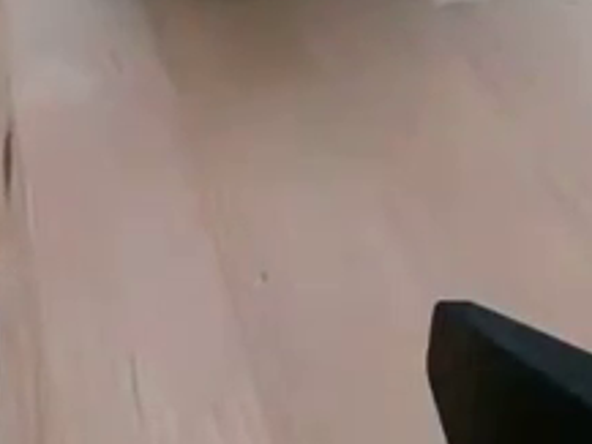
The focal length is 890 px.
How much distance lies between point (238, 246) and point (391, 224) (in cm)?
4.2

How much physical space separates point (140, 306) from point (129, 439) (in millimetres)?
36

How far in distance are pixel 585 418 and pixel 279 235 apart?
0.162m

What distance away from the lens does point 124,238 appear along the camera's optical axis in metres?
0.234

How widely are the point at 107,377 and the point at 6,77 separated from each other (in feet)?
0.361

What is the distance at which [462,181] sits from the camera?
0.853 feet

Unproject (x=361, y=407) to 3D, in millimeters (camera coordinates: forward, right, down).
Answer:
(213, 14, 43)

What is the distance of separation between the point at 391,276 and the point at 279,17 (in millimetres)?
104

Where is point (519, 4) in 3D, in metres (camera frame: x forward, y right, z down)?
(0.310, 0.072, -0.073)

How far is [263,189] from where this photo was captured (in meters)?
0.250

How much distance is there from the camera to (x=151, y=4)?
293mm

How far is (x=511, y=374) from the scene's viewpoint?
0.304 ft

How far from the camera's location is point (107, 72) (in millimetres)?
272

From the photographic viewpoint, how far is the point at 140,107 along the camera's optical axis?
0.263m

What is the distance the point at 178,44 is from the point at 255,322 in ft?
0.343

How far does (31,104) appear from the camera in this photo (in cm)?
25.9

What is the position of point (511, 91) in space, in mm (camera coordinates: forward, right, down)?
(284, 63, -40)

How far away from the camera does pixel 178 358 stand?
0.704 ft
